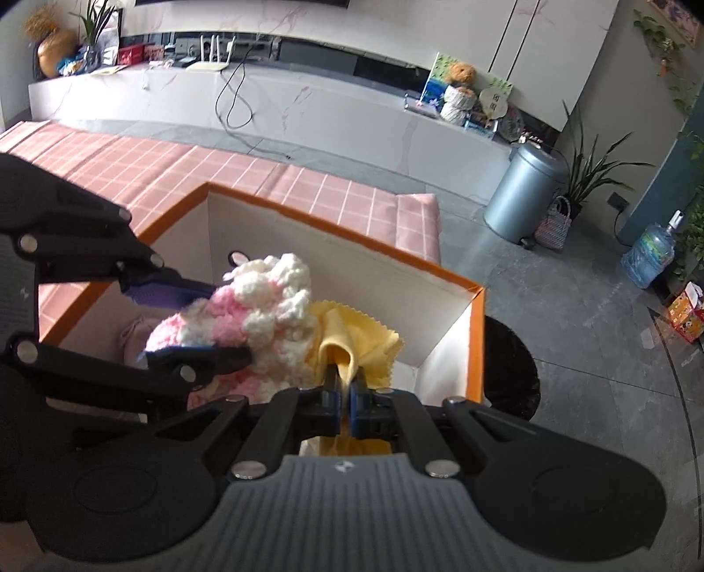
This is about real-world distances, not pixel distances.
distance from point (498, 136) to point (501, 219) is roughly 0.4 m
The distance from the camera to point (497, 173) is 1.3 m.
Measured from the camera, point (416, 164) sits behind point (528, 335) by 0.4 m.
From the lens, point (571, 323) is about 1.1 m away.
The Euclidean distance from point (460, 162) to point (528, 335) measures 0.8 m.
